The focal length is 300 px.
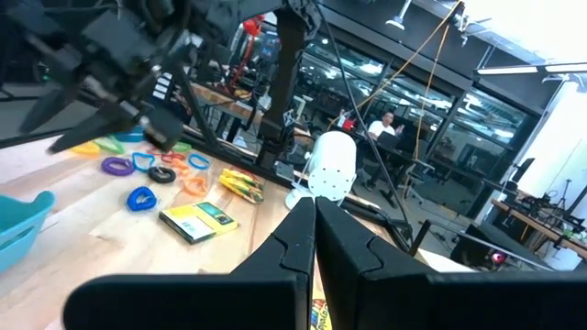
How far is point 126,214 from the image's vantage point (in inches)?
15.90

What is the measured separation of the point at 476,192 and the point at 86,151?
15.187 ft

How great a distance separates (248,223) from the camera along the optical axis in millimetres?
521

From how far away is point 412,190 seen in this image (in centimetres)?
418.1

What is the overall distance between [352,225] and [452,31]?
449.0cm

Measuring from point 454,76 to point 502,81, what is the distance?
0.606 m

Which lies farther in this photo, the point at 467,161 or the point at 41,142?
the point at 467,161

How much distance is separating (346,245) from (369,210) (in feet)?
2.629

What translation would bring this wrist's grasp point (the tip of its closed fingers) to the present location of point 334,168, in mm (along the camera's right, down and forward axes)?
(79, -9, 512)

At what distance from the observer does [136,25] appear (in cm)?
31.4

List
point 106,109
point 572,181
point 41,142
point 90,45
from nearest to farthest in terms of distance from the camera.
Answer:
1. point 90,45
2. point 106,109
3. point 41,142
4. point 572,181

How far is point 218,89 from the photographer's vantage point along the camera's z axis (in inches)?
74.58

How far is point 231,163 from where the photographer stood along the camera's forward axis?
0.766 m

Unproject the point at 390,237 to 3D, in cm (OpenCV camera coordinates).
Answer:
(25.3, 18.9, 75.9)

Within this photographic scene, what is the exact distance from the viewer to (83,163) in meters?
0.471

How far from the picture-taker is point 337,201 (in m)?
0.672

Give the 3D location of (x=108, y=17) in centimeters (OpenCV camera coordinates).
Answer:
(-17.2, -13.7, 27.9)

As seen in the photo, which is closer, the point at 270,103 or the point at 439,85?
the point at 270,103

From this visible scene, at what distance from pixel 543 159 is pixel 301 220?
4680 millimetres

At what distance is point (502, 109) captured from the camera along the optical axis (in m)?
3.890

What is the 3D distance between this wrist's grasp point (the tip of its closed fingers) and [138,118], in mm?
275

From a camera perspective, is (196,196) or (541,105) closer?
(196,196)

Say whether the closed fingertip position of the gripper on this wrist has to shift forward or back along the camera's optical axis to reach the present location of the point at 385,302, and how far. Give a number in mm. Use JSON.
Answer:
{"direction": "back", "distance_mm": 59}

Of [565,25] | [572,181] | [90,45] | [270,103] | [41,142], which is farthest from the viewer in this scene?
[572,181]

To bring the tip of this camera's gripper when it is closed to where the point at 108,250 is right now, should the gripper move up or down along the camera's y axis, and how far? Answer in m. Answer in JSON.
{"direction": "down", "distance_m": 0.079}

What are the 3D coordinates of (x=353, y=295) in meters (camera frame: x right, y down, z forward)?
(0.014, 0.029, 0.066)

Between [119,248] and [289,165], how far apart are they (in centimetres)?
56.5
